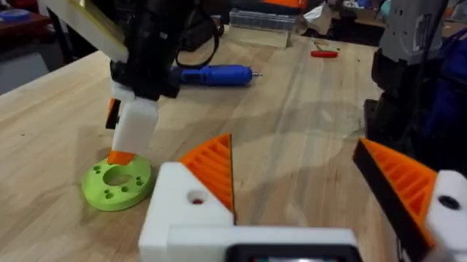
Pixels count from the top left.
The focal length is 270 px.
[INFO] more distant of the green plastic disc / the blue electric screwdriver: The blue electric screwdriver
